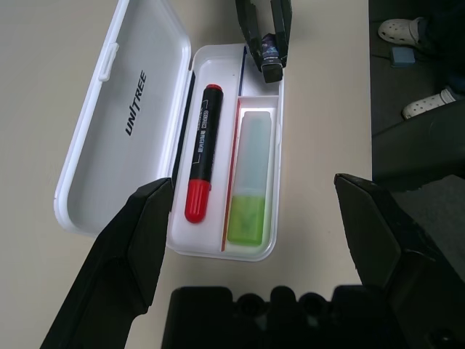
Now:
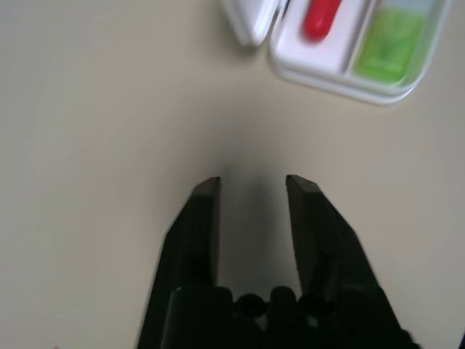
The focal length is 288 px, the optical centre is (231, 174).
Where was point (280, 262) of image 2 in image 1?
out of view
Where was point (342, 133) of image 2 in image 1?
hidden
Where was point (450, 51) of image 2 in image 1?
[289, 215]
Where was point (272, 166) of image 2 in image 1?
hidden
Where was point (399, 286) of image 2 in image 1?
out of view
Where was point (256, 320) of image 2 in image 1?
on the gripper
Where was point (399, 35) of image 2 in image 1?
[251, 211]
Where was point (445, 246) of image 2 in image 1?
out of view
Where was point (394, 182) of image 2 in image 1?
hidden
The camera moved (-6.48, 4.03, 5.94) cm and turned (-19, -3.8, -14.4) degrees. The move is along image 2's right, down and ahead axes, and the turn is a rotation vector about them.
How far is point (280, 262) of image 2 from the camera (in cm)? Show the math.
Same point in image 1: out of view, so can't triangulate
Depth by eye ≈ 16.5 cm
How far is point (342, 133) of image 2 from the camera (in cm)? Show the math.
Same point in image 1: hidden, so can't triangulate
Depth by eye ≈ 16.7 cm
